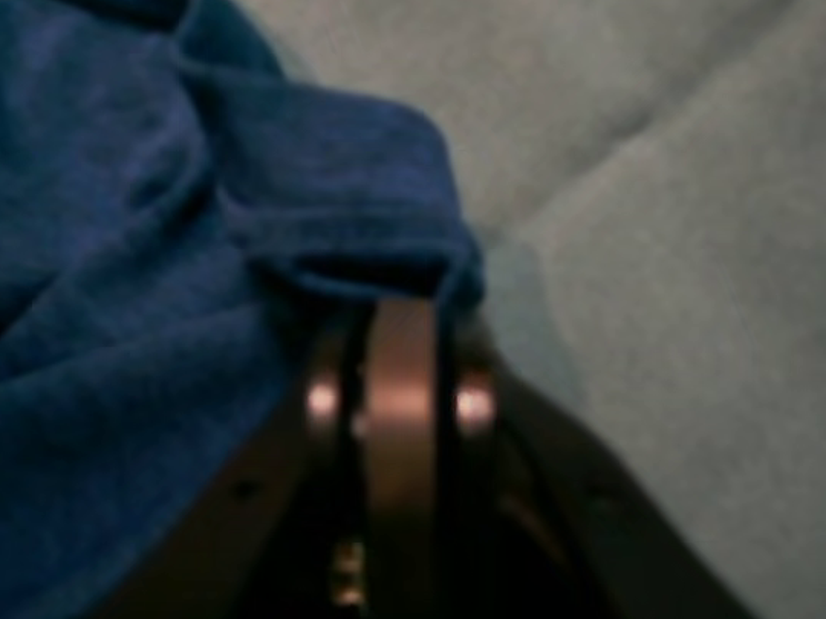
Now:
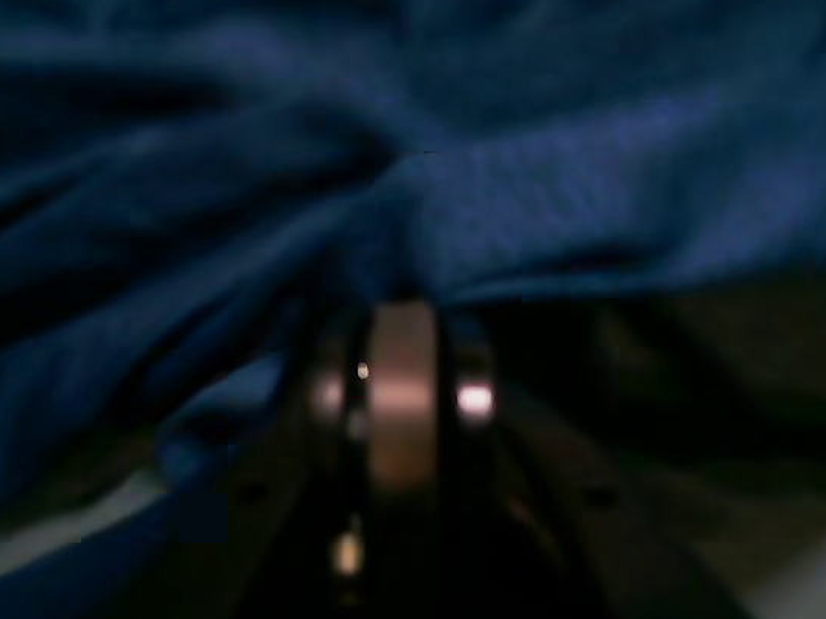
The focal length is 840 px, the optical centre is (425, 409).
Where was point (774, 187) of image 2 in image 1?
out of view
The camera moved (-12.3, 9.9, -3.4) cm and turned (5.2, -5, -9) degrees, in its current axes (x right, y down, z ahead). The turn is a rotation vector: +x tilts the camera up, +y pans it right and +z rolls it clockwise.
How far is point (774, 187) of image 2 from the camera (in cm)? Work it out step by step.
Match in image 1: out of view, so can't triangulate
Depth ≈ 15.6 cm
